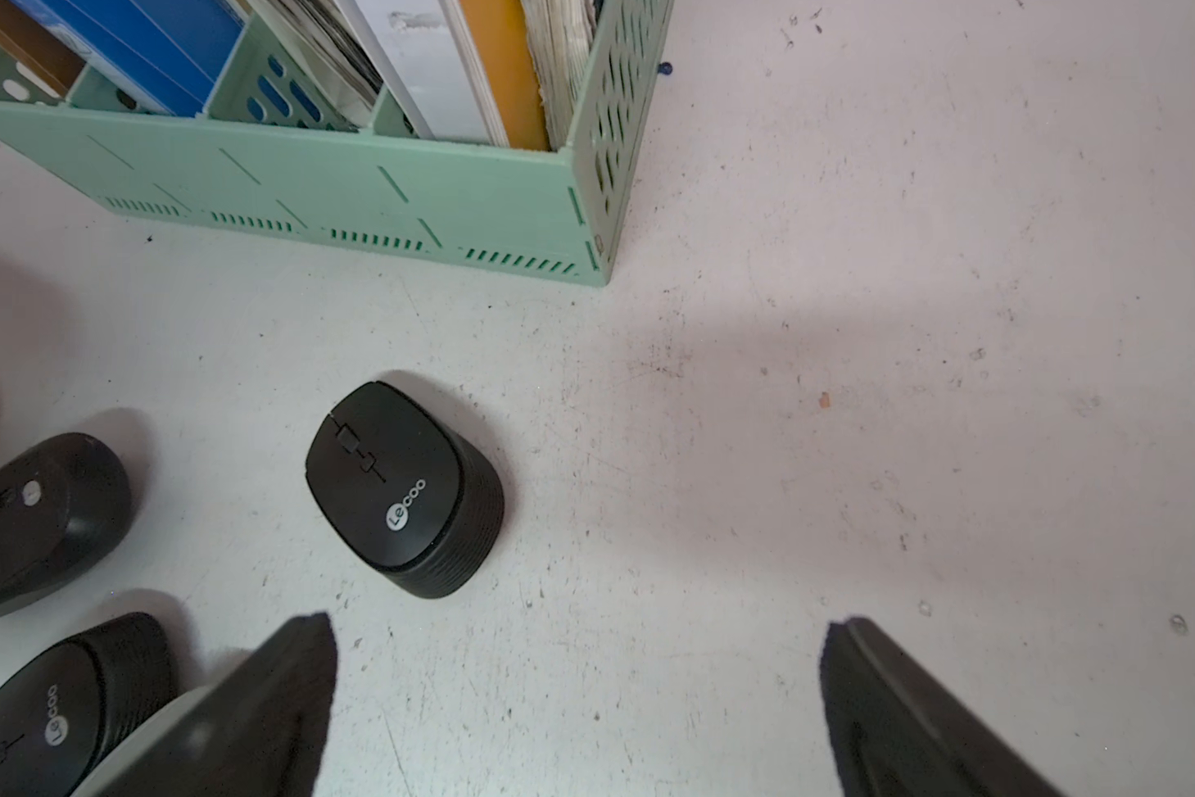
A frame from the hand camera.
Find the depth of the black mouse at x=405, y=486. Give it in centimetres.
22cm.
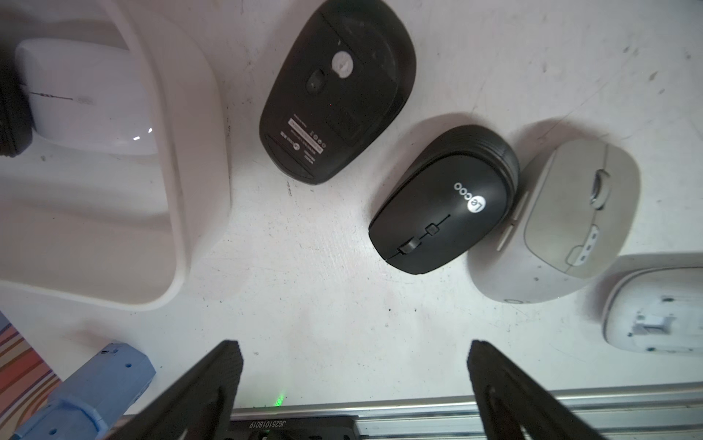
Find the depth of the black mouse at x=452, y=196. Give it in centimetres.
14cm.
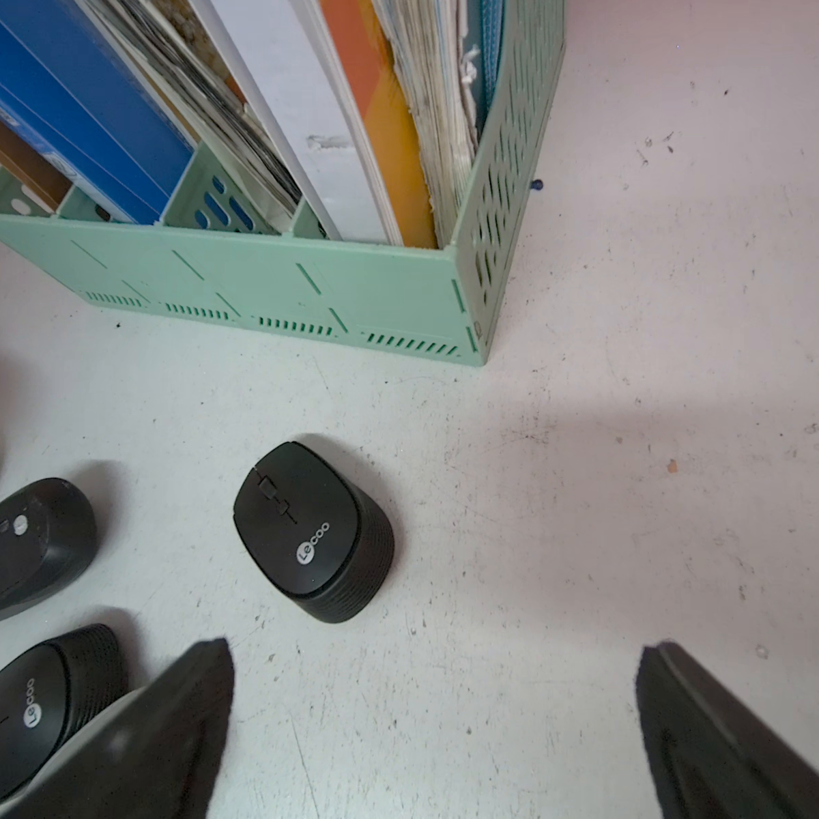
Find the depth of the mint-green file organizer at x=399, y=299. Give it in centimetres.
22cm.
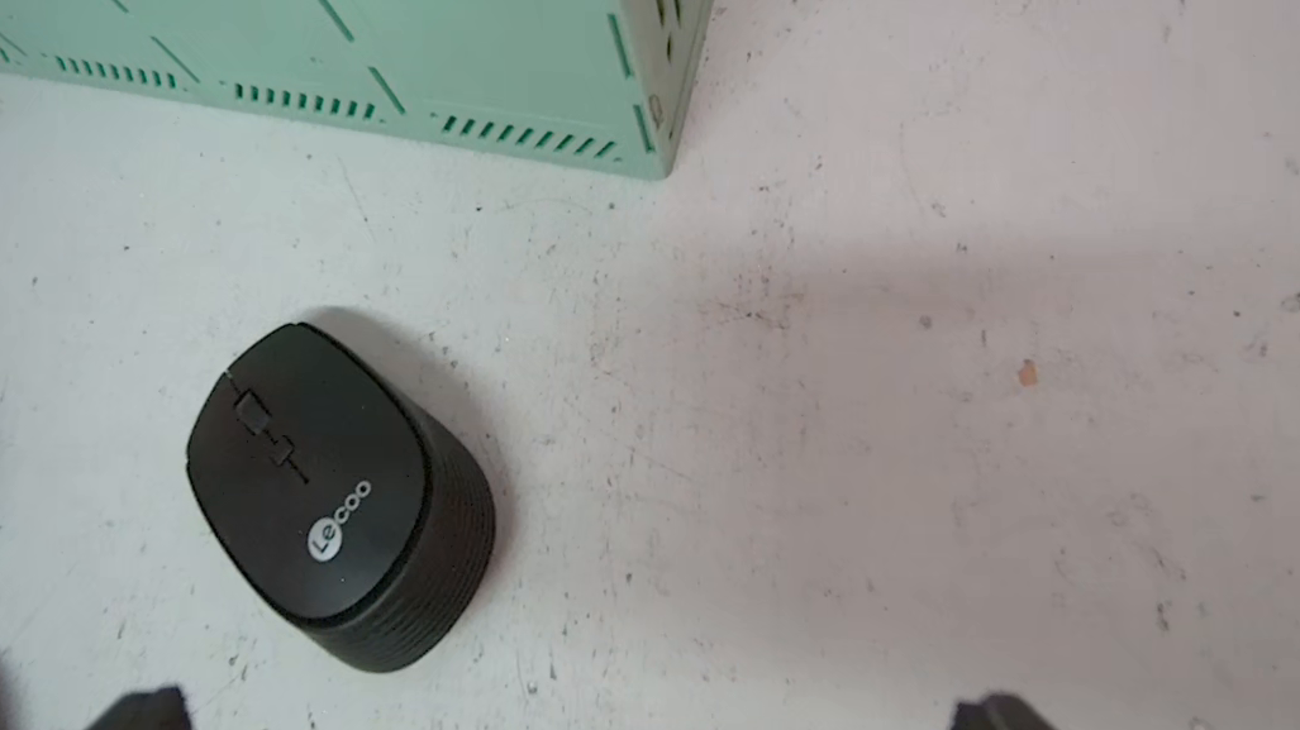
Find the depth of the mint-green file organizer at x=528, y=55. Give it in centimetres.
22cm.
